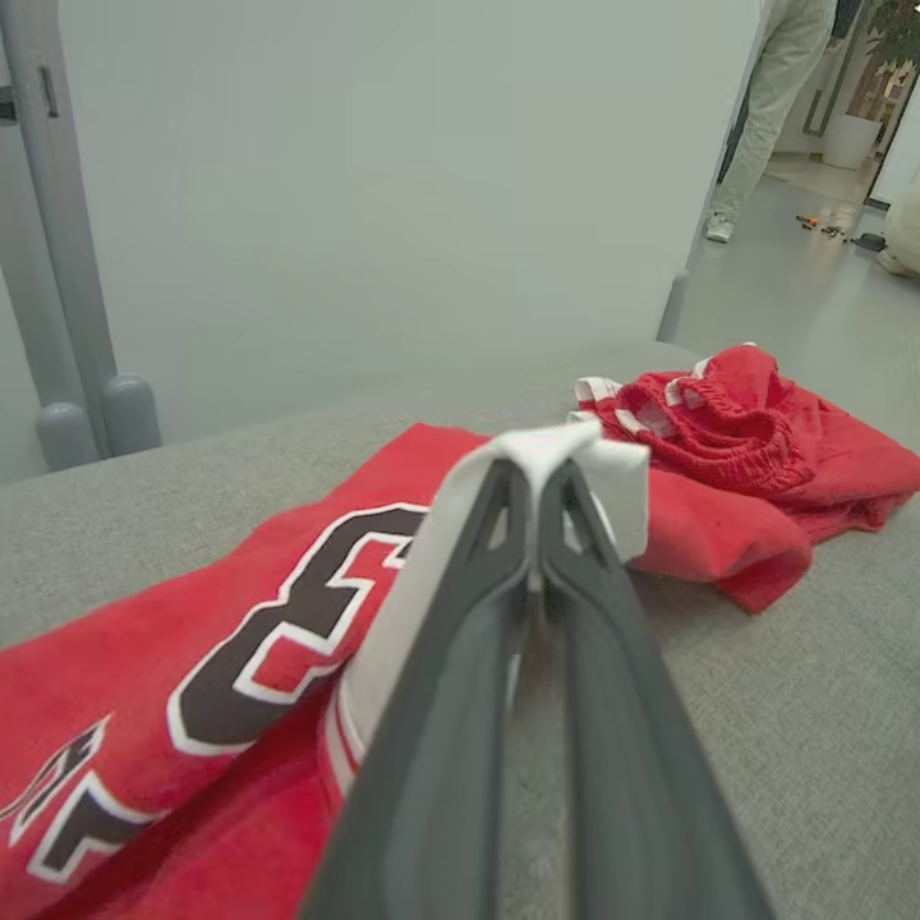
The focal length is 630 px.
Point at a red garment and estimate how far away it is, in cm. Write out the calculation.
Location: (740, 429)
Endpoints: (585, 380), (821, 540)
Size in pixels = √((821 - 585)² + (540 - 380)²) = 285 px
Real size ≈ 15.6 cm
Distance = focal length × real size / size in pixels = 630 × 15.6 / 285 = 34.5 cm
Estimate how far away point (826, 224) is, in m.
2.940
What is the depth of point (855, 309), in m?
1.970
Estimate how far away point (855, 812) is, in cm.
20.0
